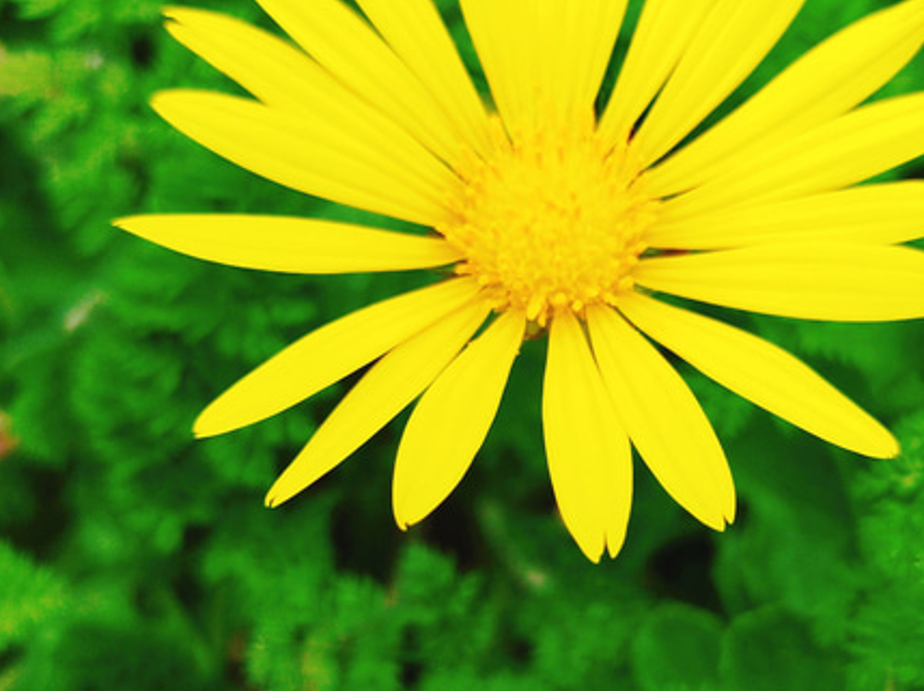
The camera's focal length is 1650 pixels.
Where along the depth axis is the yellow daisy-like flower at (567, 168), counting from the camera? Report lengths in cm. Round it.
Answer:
11 centimetres
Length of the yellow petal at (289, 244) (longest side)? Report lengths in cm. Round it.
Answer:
2 centimetres
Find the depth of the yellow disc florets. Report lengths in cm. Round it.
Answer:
11 centimetres
